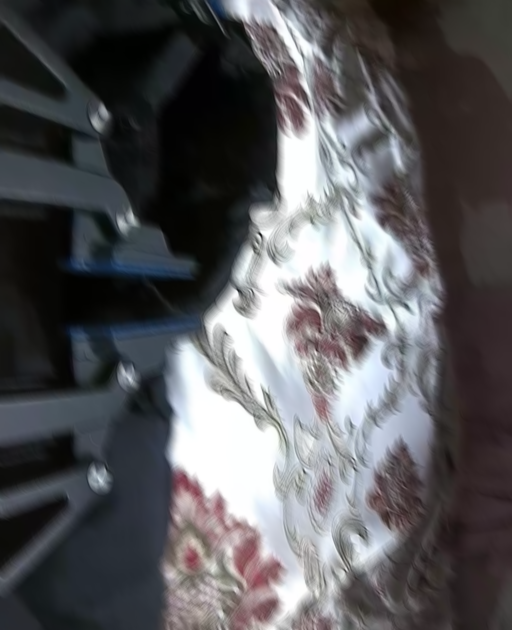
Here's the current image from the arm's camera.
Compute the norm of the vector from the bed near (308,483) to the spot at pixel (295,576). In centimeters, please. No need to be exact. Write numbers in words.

Eight centimetres

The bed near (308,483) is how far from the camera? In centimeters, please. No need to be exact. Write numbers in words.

Twenty-five centimetres

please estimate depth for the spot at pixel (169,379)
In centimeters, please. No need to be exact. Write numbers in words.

Seventeen centimetres

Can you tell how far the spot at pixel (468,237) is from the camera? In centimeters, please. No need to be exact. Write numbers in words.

Sixty-eight centimetres

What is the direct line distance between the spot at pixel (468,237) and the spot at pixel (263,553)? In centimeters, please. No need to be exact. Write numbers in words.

Seventy-nine centimetres

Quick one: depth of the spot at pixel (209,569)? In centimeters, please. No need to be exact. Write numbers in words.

Thirteen centimetres

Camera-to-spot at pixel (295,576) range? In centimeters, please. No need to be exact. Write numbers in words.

Eighteen centimetres

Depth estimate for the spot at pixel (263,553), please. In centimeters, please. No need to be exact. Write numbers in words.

Sixteen centimetres

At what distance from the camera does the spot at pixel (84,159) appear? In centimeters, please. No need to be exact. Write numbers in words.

Seven centimetres

